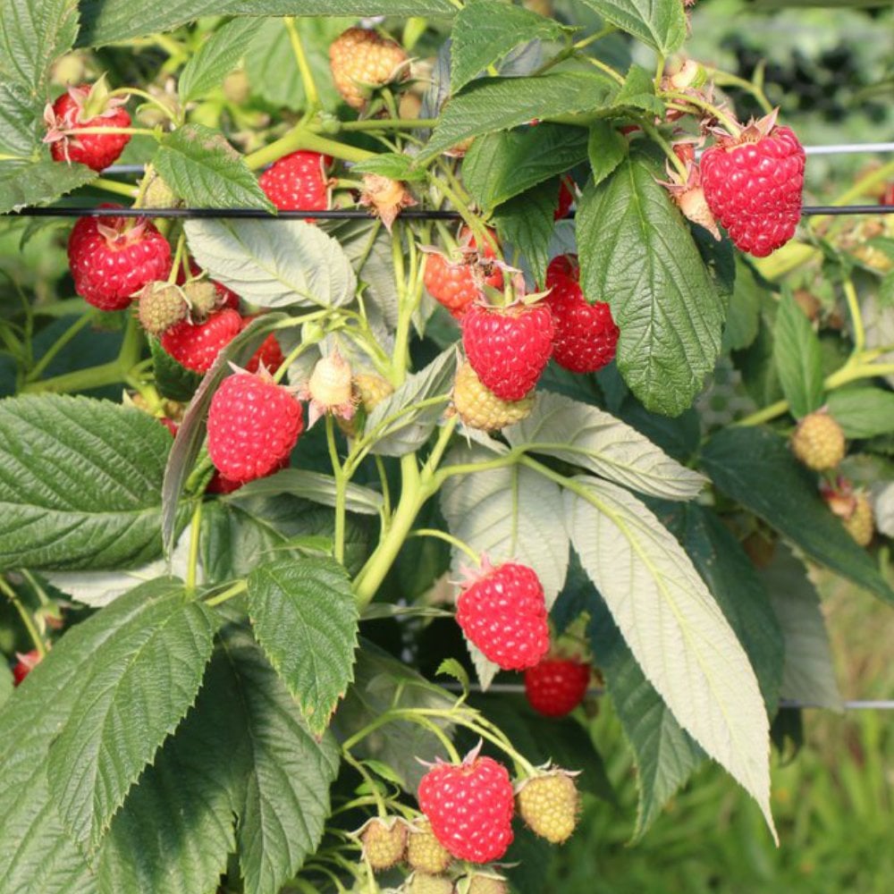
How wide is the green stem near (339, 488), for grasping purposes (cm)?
In reality, the green stem near (339, 488) is 0.2 centimeters wide.
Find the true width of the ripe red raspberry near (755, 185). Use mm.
The breadth of the ripe red raspberry near (755, 185) is about 20 millimeters.
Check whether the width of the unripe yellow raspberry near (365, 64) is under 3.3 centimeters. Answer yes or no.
Yes.
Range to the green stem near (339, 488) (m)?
The depth of the green stem near (339, 488) is 0.494 meters.
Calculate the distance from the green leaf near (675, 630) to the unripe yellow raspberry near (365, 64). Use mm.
As the crow flies, the green leaf near (675, 630) to the unripe yellow raspberry near (365, 64) is 144 millimeters.
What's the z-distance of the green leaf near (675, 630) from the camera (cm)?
The camera sees the green leaf near (675, 630) at a depth of 51.1 centimeters.
